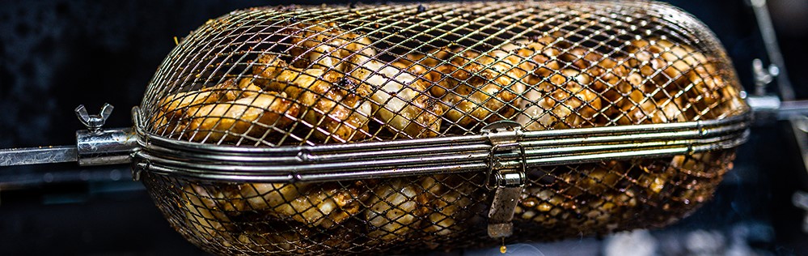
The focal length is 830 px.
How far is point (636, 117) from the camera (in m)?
0.449
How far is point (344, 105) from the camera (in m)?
0.401
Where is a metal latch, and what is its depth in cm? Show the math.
Pixel: (504, 176)
Opposite edges: (502, 236), (505, 121)
Size in the image = sqrt((505 - 502)^2 + (236 - 121)^2) = 115 px
True size ≈ 5.8 cm
Depth = focal length * true size / size in the image = 830 * 5.8 / 115 = 41.9 cm
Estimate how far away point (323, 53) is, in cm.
42.3
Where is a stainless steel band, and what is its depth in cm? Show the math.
Pixel: (433, 152)
Opposite edges: (137, 167), (744, 138)
Size in the image = sqrt((744 - 137)^2 + (167 - 138)^2) = 608 px
True size ≈ 29.5 cm
Depth = focal length * true size / size in the image = 830 * 29.5 / 608 = 40.3 cm
